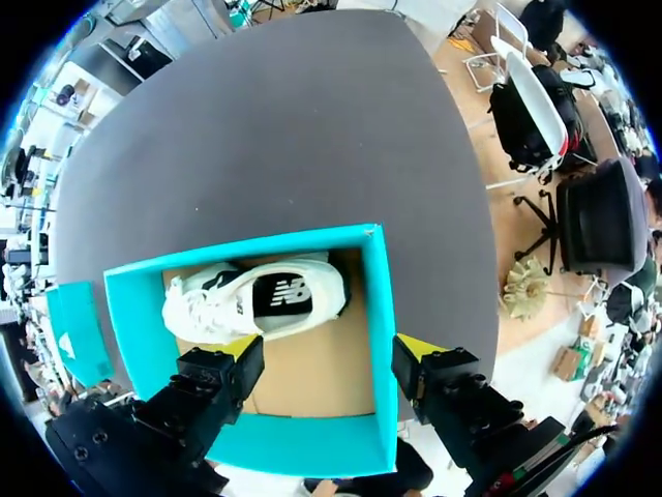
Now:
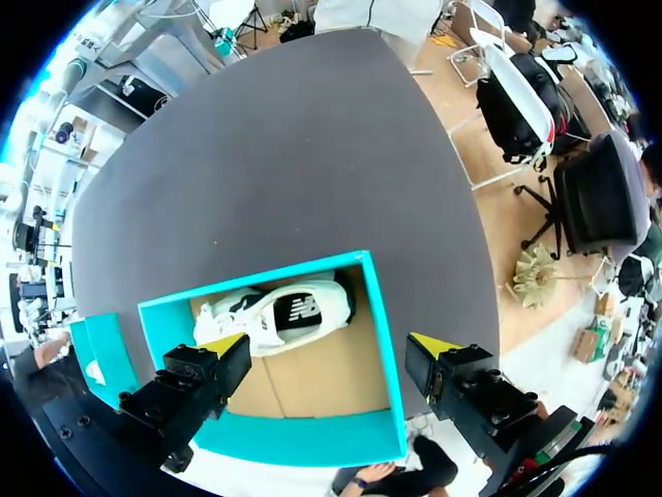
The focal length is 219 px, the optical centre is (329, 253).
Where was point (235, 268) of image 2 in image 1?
[215, 240]
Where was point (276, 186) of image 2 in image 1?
[273, 152]
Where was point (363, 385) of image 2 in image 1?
[348, 386]
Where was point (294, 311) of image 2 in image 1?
[277, 294]
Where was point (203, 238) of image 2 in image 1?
[185, 204]
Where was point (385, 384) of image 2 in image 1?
[372, 387]
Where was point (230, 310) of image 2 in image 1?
[202, 286]
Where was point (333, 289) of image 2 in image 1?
[328, 272]
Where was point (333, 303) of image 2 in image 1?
[326, 289]
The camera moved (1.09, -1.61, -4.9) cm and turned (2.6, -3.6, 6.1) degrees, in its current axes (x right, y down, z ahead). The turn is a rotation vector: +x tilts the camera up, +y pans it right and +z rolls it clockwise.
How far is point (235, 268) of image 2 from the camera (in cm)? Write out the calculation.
Same point in image 1: (215, 240)
Lens distortion: too large to triangulate
Estimated depth ≈ 38.0 cm
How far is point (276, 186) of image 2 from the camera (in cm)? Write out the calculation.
Same point in image 1: (273, 152)
Lens distortion: too large to triangulate
Estimated depth ≈ 37.8 cm
